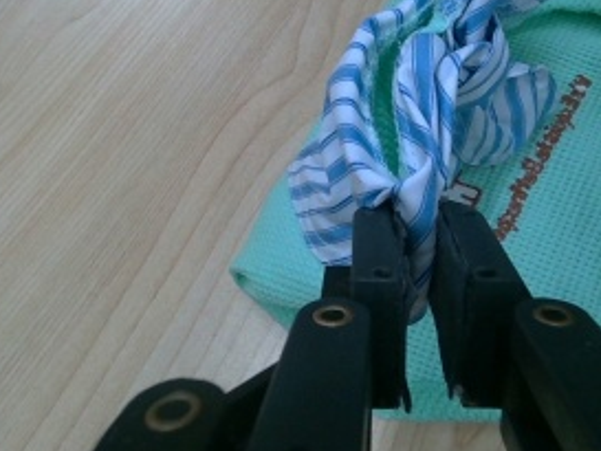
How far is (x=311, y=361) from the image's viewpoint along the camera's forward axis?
0.201 ft

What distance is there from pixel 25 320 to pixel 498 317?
0.596 ft

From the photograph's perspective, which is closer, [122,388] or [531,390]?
[531,390]

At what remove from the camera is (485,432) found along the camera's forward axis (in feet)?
0.49

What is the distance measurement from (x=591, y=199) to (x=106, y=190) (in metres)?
0.19

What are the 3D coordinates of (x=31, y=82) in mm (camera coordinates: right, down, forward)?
(-118, -64, 227)

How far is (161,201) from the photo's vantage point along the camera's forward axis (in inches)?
7.78

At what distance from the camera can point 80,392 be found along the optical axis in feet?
0.59

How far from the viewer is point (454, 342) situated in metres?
0.07

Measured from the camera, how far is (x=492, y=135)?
0.502ft

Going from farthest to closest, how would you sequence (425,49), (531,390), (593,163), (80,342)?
(80,342) → (593,163) → (425,49) → (531,390)

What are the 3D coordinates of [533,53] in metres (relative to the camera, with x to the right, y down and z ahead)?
(0.096, -0.071, 0.184)

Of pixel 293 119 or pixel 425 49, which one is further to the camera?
pixel 293 119

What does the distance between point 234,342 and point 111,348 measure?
0.04 m

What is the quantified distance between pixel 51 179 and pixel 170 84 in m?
0.06

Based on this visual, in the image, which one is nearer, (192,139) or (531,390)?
(531,390)

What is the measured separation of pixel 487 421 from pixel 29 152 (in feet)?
0.68

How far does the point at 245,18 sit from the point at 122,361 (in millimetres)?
152

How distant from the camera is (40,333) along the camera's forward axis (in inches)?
7.50

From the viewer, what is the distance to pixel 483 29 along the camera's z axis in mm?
94

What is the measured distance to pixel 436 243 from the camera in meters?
0.09

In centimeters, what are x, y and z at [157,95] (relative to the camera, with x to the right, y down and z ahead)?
(-6.0, -5.6, 21.3)

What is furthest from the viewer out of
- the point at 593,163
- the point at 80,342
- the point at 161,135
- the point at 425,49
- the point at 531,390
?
the point at 161,135
